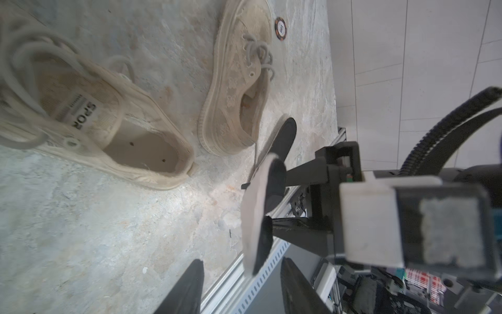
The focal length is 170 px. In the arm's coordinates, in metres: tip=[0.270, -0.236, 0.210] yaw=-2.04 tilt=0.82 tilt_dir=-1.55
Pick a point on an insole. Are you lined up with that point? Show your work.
Insole: at (138, 148)
Going straight down, the gripper lands at: (145, 192)
Error right in the picture ≈ -0.010 m
Error up in the picture ≈ 0.055 m
Picture right, in the arm's axes = (cos(yaw), sin(yaw)) = (cos(-2.04), sin(-2.04)) = (-0.452, -0.892)
Picture up, in the arm's axes = (-sin(yaw), cos(yaw)) = (0.892, -0.452)
Move = error right · picture right + error up · picture up = -0.010 · (-0.452, -0.892) + 0.055 · (0.892, -0.452) = (0.054, -0.016) m
Goal = tip + move = (0.270, -0.236) + (0.054, -0.016) = (0.324, -0.252) m
Length of the move = √(0.054² + (-0.016)²) = 0.056 m
Lined up (within 0.02 m)? 0.056 ≥ 0.02, so no
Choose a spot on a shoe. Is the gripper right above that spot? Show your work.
Shoe: at (243, 72)
Going straight down, the gripper lands at: (145, 192)
Error right in the picture ≈ 0.112 m
Error up in the picture ≈ 0.150 m
Picture right, in the arm's axes = (cos(yaw), sin(yaw)) = (cos(-2.04), sin(-2.04)) = (-0.452, -0.892)
Picture up, in the arm's axes = (-sin(yaw), cos(yaw)) = (0.892, -0.452)
Move = error right · picture right + error up · picture up = 0.112 · (-0.452, -0.892) + 0.150 · (0.892, -0.452) = (0.083, -0.168) m
Goal = tip + move = (0.270, -0.236) + (0.083, -0.168) = (0.353, -0.404) m
Length of the move = √(0.083² + (-0.168)²) = 0.187 m
Lined up (within 0.02 m)? 0.187 ≥ 0.02, so no
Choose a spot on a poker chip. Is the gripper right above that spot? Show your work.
Poker chip: at (281, 29)
Going straight down, the gripper lands at: (145, 192)
Error right in the picture ≈ 0.286 m
Error up in the picture ≈ 0.292 m
Picture right, in the arm's axes = (cos(yaw), sin(yaw)) = (cos(-2.04), sin(-2.04)) = (-0.452, -0.892)
Picture up, in the arm's axes = (-sin(yaw), cos(yaw)) = (0.892, -0.452)
Move = error right · picture right + error up · picture up = 0.286 · (-0.452, -0.892) + 0.292 · (0.892, -0.452) = (0.131, -0.387) m
Goal = tip + move = (0.270, -0.236) + (0.131, -0.387) = (0.401, -0.623) m
Length of the move = √(0.131² + (-0.387)²) = 0.409 m
Lined up (within 0.02 m)? 0.409 ≥ 0.02, so no
